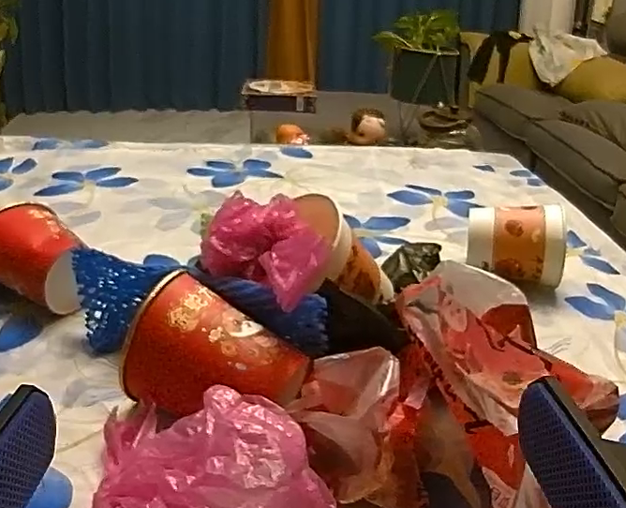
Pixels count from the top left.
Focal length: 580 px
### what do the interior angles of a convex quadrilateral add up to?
They add up to 360 degrees.

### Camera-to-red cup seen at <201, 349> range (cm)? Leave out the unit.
27.5

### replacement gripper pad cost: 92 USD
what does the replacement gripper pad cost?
92 USD

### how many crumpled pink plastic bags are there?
two pink bags

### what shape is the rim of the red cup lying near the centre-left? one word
round

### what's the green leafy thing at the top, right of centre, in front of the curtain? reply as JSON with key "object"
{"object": "potted plant"}

